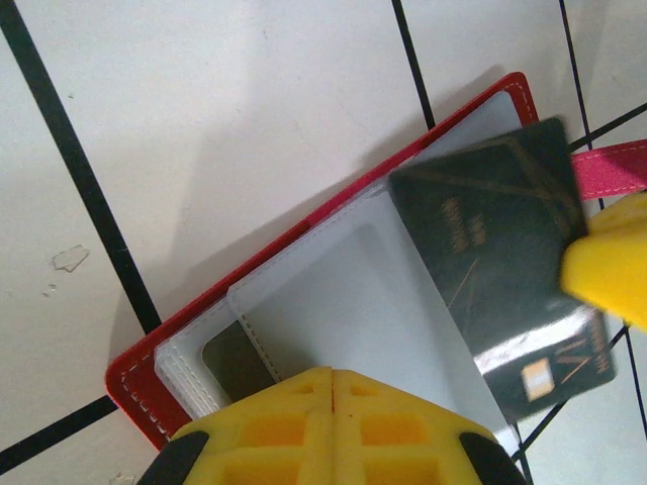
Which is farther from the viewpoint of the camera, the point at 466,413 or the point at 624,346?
the point at 624,346

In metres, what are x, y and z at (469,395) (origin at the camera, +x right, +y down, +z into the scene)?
(0.047, 0.047, 0.125)

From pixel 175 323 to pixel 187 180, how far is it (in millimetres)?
32

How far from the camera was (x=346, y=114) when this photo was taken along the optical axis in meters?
0.112

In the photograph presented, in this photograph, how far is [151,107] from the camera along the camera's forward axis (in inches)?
3.35

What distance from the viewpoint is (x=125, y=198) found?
0.083 metres

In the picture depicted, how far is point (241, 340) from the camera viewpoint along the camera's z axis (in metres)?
0.088

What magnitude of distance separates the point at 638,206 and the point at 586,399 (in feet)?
0.351

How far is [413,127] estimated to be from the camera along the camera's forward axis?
0.411 ft

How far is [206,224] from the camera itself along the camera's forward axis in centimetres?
9.1

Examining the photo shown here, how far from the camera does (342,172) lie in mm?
111

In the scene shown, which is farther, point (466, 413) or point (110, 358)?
point (466, 413)

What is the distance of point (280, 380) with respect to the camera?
0.305ft

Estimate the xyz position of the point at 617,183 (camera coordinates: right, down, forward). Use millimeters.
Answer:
(104, -22, 140)

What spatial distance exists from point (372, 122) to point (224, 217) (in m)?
0.053

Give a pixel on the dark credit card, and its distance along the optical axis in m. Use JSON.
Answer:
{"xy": [500, 253], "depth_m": 0.117}

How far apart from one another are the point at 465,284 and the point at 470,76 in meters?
0.075

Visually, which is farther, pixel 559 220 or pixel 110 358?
pixel 559 220
